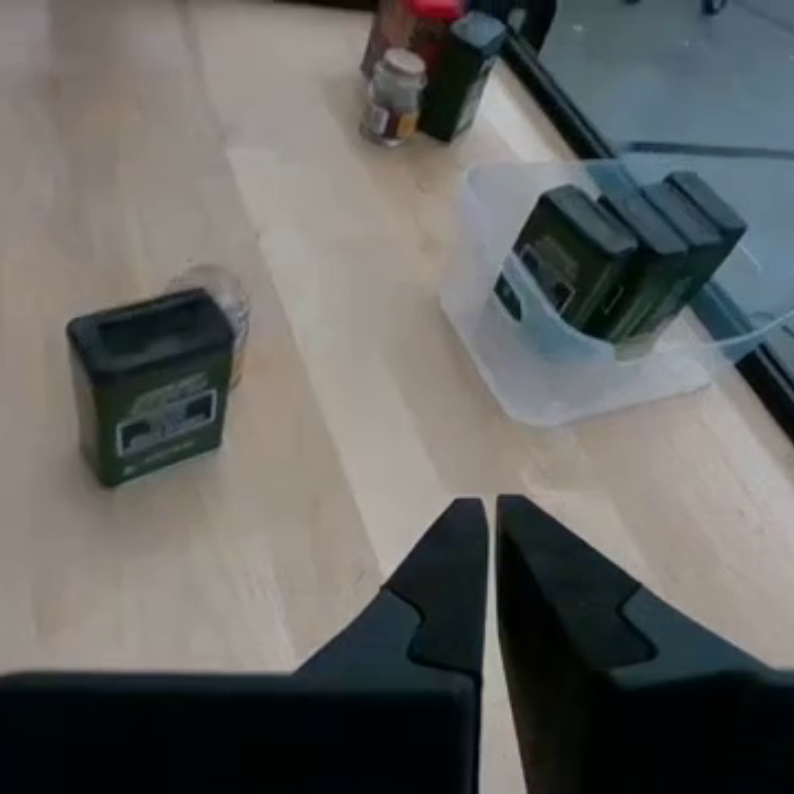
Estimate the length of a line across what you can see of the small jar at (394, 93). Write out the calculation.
Physical size ≈ 6.6 cm
Endpoints: (384, 144), (403, 49)
Size in pixels = √((403 − 384)² + (144 − 49)²) = 97 px
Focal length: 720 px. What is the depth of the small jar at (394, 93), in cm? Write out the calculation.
Distance = focal length × physical size / size in pixels = 720 × 6.6 / 97 = 49.0 cm
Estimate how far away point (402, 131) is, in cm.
53.7
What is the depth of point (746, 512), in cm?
41.9
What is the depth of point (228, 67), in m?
0.55
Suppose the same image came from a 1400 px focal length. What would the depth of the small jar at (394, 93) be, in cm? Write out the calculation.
Distance = focal length × physical size / size in pixels = 1400 × 6.6 / 97 = 95.3 cm
